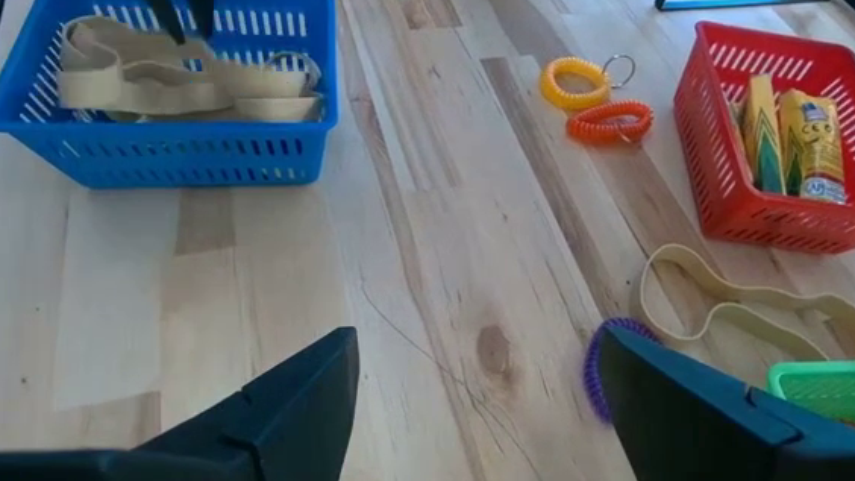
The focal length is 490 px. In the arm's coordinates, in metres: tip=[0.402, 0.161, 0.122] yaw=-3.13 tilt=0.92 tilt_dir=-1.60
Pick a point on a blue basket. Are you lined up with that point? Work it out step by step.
Blue basket: at (109, 154)
Where the gripper would land if lowered straight down: (448, 457)
Offset right in the image: about -0.169 m
Offset up in the image: about 0.126 m
Image right, in the arm's axes = (cos(yaw), sin(yaw)) = (cos(-3.13), sin(-3.13)) = (-1.000, -0.012)
Image up, in the arm's axes = (-sin(yaw), cos(yaw)) = (0.012, -1.000)
Move = offset right * image right + offset up * image up = -0.169 * (-1.000, -0.012) + 0.126 * (0.012, -1.000) = (0.171, -0.124) m
New position = tip + move = (0.402, 0.161) + (0.171, -0.124) = (0.573, 0.037) m
Distance to move = sqrt(0.171^2 + (-0.124)^2) = 0.211 m
Lined up (within 0.02 m)? 0.211 >= 0.02, so no
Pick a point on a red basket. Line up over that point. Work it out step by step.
Red basket: at (754, 216)
Where the gripper would land if lowered straight down: (448, 457)
Offset right in the image: about 0.171 m
Offset up in the image: about 0.126 m
Image right, in the arm's axes = (cos(yaw), sin(yaw)) = (cos(-3.13), sin(-3.13)) = (-1.000, -0.012)
Image up, in the arm's axes = (-sin(yaw), cos(yaw)) = (0.012, -1.000)
Move = offset right * image right + offset up * image up = 0.171 * (-1.000, -0.012) + 0.126 * (0.012, -1.000) = (-0.169, -0.128) m
New position = tip + move = (0.402, 0.161) + (-0.169, -0.128) = (0.233, 0.033) m
Distance to move = sqrt((-0.169)^2 + (-0.128)^2) = 0.212 m
Lined up already (within 0.02 m)? 0.212 >= 0.02, so no
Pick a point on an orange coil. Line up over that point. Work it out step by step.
Orange coil: at (591, 129)
Where the gripper would land if lowered straight down: (448, 457)
Offset right in the image: about 0.097 m
Offset up in the image: about 0.209 m
Image right, in the arm's axes = (cos(yaw), sin(yaw)) = (cos(-3.13), sin(-3.13)) = (-1.000, -0.012)
Image up, in the arm's axes = (-sin(yaw), cos(yaw)) = (0.012, -1.000)
Move = offset right * image right + offset up * image up = 0.097 * (-1.000, -0.012) + 0.209 * (0.012, -1.000) = (-0.094, -0.210) m
New position = tip + move = (0.402, 0.161) + (-0.094, -0.210) = (0.308, -0.049) m
Distance to move = sqrt((-0.094)^2 + (-0.210)^2) = 0.230 m
Lined up already (within 0.02 m)? 0.230 >= 0.02, so no
